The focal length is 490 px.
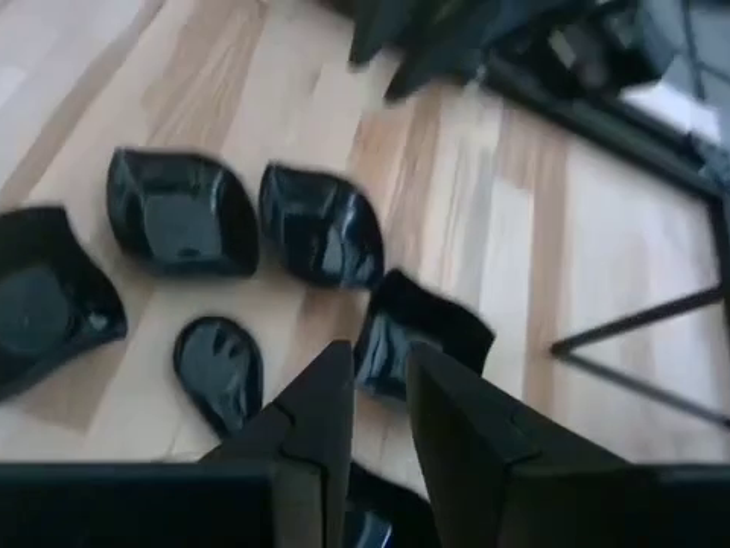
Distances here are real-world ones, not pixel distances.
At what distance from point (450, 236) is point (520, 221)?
7.8 centimetres

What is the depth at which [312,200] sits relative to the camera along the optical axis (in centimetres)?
32.9

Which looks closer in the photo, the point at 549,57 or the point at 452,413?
the point at 452,413

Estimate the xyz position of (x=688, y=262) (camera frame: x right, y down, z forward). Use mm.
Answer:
(316, -11, 505)

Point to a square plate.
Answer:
[420,338]

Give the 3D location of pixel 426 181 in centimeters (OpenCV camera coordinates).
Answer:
(5.0, -7.5, 41.0)

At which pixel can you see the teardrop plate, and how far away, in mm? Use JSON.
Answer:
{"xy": [219, 370], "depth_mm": 276}

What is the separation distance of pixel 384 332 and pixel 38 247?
19.7 cm

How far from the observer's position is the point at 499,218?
0.43 m

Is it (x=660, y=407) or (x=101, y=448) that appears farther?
(x=660, y=407)

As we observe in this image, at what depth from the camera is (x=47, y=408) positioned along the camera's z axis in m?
0.24

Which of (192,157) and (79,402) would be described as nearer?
(79,402)

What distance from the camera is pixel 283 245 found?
1.029ft

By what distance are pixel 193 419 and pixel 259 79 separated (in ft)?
0.85

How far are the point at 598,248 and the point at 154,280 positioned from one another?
37.9cm

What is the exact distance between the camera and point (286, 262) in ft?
1.03

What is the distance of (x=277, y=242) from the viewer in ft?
1.03

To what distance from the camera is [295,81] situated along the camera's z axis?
1.307ft

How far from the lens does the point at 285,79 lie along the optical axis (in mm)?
394
